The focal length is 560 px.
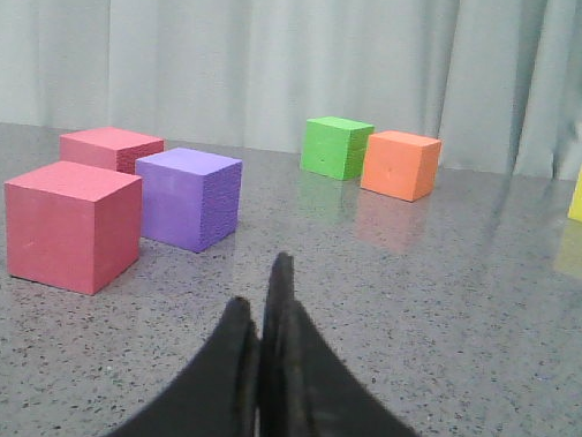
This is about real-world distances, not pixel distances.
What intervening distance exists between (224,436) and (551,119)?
0.794 meters

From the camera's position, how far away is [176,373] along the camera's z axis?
0.916 feet

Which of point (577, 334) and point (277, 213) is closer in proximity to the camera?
point (577, 334)

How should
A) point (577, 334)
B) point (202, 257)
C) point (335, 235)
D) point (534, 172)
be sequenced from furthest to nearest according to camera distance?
point (534, 172) → point (335, 235) → point (202, 257) → point (577, 334)

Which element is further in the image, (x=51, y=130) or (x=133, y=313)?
(x=51, y=130)

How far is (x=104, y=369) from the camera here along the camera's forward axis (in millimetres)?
276

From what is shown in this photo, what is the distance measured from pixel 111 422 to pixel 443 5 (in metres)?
0.654

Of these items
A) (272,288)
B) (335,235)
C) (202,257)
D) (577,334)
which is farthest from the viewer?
(335,235)

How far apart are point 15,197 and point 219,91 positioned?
0.451 m

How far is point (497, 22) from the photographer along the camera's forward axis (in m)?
0.710

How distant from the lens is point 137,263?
1.281 ft

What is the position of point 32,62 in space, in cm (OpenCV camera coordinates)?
(-34.0, -20.5, 73.4)

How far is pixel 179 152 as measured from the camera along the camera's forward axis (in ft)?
1.478

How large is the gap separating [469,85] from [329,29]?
0.194m

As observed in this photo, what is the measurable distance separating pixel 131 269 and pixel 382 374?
182 millimetres

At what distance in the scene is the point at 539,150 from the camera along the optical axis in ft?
2.546

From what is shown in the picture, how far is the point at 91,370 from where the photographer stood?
27.4 cm

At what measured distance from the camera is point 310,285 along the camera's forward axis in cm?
38.8

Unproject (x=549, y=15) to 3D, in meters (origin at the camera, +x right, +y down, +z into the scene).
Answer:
(0.318, -0.250, 0.711)

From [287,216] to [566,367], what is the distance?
0.262m

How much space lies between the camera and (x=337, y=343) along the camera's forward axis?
0.323m

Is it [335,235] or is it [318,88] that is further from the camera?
[318,88]

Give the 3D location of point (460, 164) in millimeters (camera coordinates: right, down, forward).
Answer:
(230, -74, 779)
